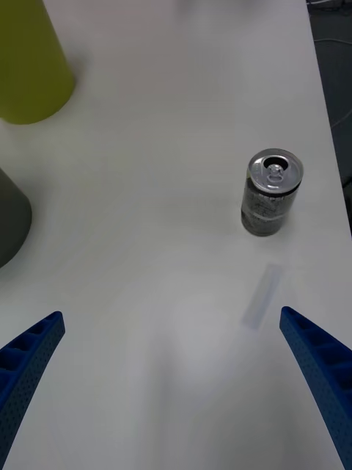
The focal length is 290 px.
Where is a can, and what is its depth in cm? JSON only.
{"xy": [271, 183], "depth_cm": 27.4}
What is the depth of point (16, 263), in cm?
39.7
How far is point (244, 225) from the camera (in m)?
0.364
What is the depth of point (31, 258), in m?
0.396
